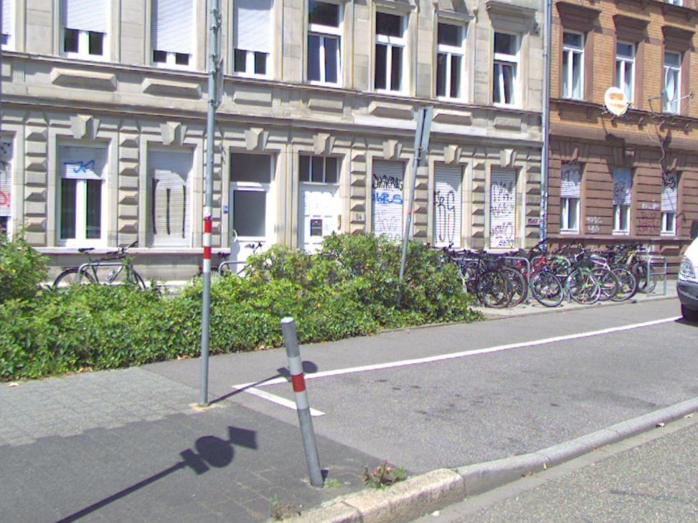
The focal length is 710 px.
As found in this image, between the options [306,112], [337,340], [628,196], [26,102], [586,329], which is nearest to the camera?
[337,340]

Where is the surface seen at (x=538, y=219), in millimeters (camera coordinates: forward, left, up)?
(19987, -5182, 1135)

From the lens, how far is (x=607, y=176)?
21645mm

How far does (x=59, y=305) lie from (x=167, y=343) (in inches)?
79.0

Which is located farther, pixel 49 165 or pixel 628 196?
pixel 628 196

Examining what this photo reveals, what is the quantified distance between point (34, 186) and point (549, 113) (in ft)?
44.4

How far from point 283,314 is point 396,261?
218 cm

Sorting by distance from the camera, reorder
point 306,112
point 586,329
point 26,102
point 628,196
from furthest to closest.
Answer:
point 628,196
point 306,112
point 26,102
point 586,329

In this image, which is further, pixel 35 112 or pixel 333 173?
pixel 333 173

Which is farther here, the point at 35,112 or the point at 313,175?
the point at 313,175

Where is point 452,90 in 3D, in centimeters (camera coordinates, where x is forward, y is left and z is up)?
(1871, -267, 430)

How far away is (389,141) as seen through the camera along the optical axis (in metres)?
17.5

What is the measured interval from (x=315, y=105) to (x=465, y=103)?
170 inches

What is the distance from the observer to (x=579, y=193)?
830 inches

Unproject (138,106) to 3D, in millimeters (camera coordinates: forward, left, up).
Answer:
(14372, 4348, 3090)

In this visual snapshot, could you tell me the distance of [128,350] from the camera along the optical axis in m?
7.00

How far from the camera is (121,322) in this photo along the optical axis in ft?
24.5

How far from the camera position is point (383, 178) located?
17817 mm

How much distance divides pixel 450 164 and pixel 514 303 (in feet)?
21.0

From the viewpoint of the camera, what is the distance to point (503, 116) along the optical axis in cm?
1929

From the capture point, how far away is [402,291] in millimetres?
11157

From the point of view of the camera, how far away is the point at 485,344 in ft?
29.6

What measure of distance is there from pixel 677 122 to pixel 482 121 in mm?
7748
